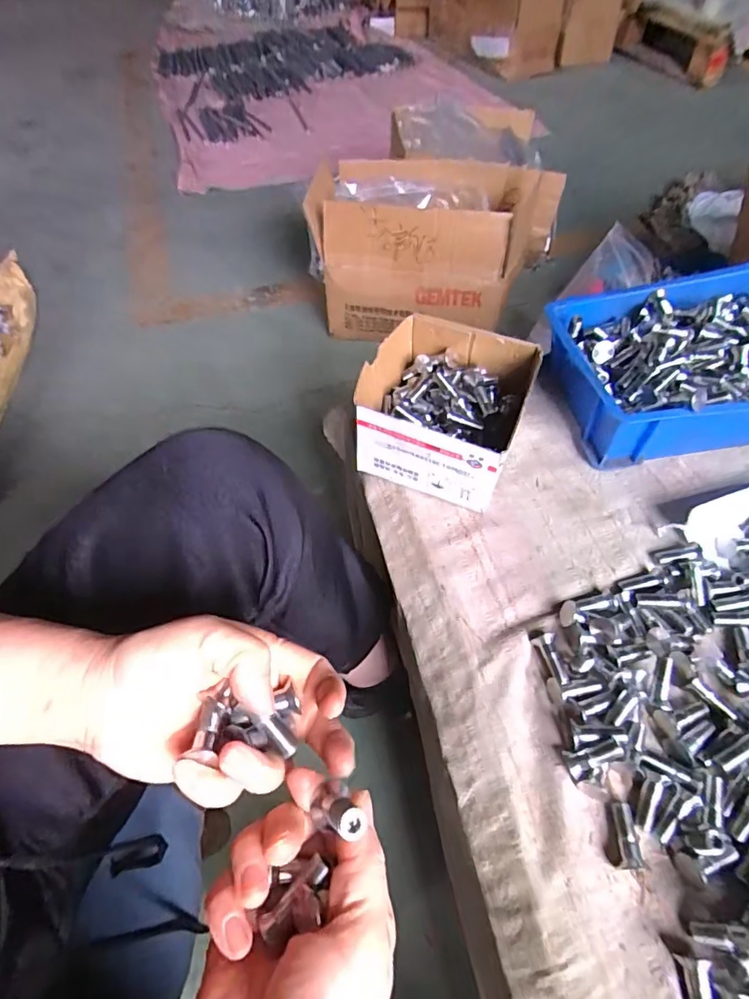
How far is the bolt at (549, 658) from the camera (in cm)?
37.5
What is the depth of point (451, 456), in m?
0.441
